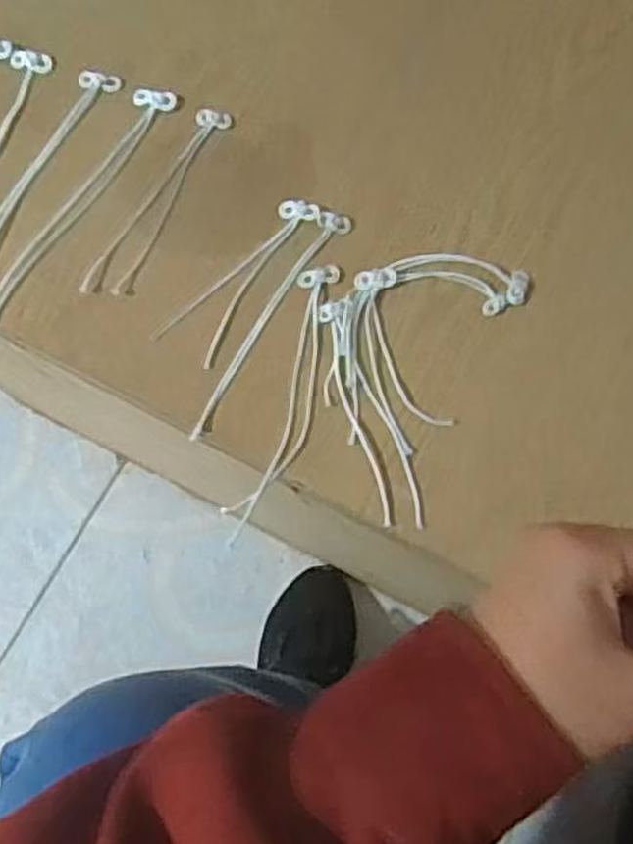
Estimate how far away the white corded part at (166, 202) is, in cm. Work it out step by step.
Edge pixels: (209, 108), (99, 292)
True span ≈ 12.1 cm
Span in the image = √((209 - 99)² + (292 - 108)²) = 214 px
Focal length ≈ 780 px
Distance = focal length · true span / span in the image = 780 · 12.1 / 214 = 44.1 cm
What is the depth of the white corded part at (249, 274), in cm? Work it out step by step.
Edge pixels: (318, 204), (201, 366)
True span ≈ 10.9 cm
Span in the image = √((318 - 201)² + (366 - 204)²) = 200 px
Distance = focal length · true span / span in the image = 780 · 10.9 / 200 = 42.5 cm
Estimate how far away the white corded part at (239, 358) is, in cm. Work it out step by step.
Edge pixels: (345, 216), (190, 435)
True span ≈ 14.4 cm
Span in the image = √((345 - 190)² + (435 - 216)²) = 268 px
Distance = focal length · true span / span in the image = 780 · 14.4 / 268 = 41.9 cm
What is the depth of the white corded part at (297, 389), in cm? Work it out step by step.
Edge pixels: (329, 264), (236, 540)
True span ≈ 15.2 cm
Span in the image = √((329 - 236)² + (540 - 264)²) = 291 px
Distance = focal length · true span / span in the image = 780 · 15.2 / 291 = 40.7 cm
